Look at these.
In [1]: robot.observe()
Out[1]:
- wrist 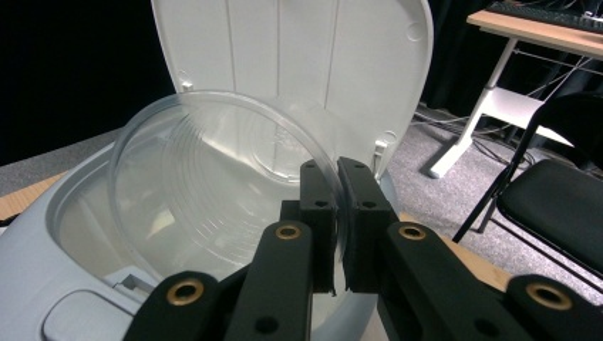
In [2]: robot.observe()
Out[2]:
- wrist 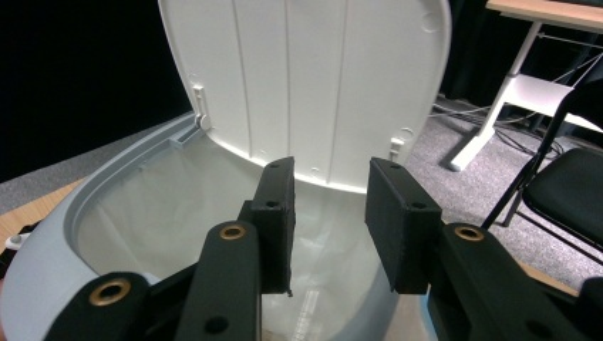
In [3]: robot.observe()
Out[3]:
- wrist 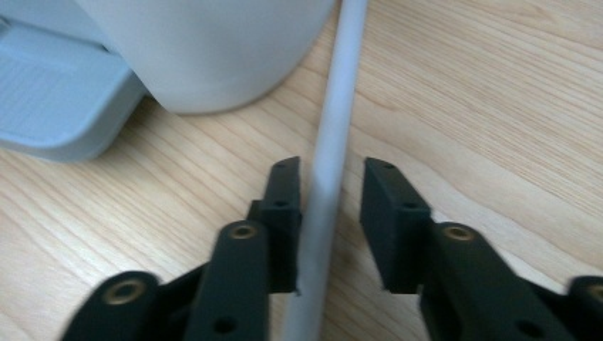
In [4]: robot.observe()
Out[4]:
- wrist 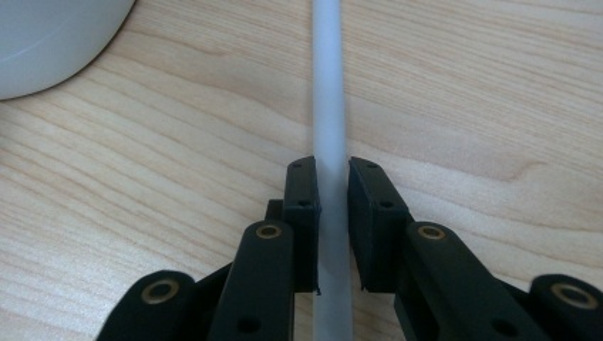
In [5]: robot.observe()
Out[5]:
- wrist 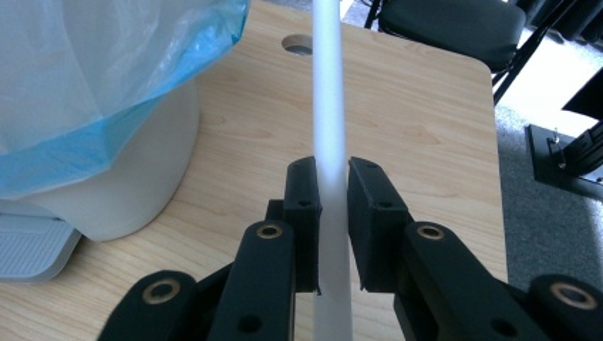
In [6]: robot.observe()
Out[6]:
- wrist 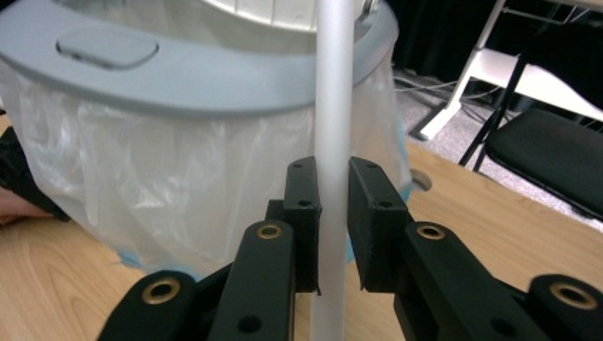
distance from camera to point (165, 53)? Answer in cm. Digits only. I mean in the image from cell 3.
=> 8.6
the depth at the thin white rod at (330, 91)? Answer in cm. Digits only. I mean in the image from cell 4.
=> 11.2
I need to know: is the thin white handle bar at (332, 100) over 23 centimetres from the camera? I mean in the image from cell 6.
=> No
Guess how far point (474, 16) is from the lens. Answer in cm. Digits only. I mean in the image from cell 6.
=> 173.3
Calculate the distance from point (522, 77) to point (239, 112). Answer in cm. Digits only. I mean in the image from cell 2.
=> 172.8
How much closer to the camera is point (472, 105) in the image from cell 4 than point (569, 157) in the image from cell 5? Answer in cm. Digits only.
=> 101.9
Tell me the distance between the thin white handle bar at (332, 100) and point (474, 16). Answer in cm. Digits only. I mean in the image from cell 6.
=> 208.6
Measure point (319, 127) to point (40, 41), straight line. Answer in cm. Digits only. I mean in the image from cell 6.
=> 11.5
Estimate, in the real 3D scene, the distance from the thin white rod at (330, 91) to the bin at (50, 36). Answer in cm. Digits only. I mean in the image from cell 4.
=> 10.1
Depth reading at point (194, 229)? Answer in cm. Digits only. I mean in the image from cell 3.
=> 11.0
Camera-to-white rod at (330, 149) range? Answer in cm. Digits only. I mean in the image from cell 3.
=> 9.9
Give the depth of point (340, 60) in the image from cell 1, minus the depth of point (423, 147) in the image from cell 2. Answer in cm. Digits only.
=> -151.3
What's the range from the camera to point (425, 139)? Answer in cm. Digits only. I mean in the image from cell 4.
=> 12.2
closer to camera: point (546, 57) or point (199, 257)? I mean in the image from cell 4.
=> point (199, 257)
